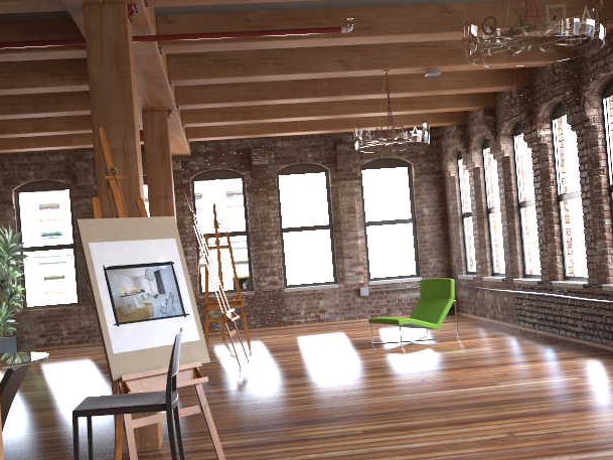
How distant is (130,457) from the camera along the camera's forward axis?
4.94 m

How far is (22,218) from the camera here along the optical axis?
15.3 m

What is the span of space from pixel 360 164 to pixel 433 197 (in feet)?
4.69

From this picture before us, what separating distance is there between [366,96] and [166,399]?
7.80 metres

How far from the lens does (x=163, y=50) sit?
784 centimetres

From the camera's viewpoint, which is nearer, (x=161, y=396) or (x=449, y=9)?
(x=161, y=396)

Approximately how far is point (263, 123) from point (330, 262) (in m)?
3.23

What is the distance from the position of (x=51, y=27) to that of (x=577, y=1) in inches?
182

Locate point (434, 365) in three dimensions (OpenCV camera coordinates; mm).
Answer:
(1324, 1408, 9174)

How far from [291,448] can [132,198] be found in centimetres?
200

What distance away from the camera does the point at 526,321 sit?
11855 millimetres

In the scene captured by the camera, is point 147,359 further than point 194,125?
No

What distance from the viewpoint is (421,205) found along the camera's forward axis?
15777 mm

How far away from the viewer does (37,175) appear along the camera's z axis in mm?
15125

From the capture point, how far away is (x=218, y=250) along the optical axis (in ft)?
44.7

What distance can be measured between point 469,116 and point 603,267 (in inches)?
192

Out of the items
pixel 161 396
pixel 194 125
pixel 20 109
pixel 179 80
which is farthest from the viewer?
pixel 194 125

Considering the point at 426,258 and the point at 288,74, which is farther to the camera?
the point at 426,258

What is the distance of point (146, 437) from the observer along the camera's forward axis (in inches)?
241

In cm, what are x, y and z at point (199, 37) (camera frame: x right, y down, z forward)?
(-84, -151, 706)

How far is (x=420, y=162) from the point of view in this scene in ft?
51.6

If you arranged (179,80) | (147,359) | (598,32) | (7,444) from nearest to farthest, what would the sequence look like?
1. (598,32)
2. (147,359)
3. (7,444)
4. (179,80)

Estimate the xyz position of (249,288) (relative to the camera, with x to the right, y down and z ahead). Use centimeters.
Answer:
(-100, 102, 1558)
